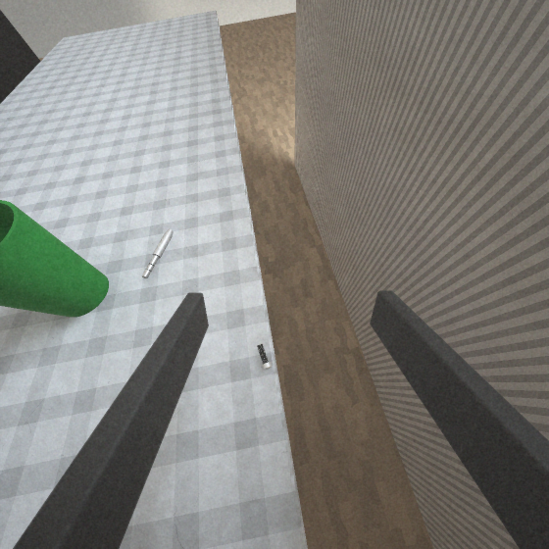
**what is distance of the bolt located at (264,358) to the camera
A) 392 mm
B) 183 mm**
B

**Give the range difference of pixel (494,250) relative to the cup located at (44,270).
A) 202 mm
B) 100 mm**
B

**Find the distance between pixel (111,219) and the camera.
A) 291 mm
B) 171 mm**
A

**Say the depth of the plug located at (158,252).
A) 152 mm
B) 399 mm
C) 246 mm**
C

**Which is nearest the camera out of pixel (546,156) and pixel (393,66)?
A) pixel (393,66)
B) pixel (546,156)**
B

